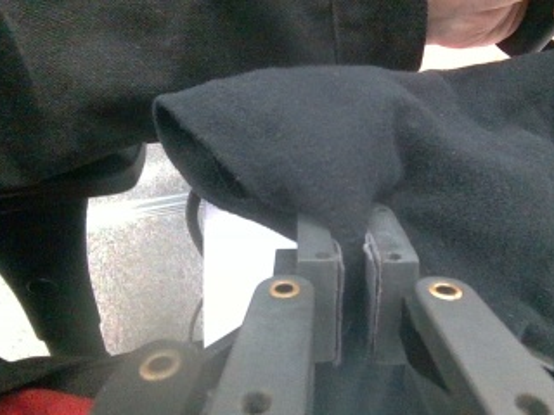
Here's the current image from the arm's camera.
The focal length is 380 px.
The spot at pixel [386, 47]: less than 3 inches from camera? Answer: No.
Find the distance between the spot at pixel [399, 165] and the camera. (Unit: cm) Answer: 12.5 centimeters.
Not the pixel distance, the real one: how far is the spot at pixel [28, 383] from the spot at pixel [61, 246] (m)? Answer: 0.115 meters.
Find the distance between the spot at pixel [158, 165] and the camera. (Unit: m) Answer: 1.530 meters.
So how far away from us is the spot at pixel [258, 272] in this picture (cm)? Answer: 25.7 centimeters.
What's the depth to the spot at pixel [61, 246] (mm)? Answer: 341 millimeters.
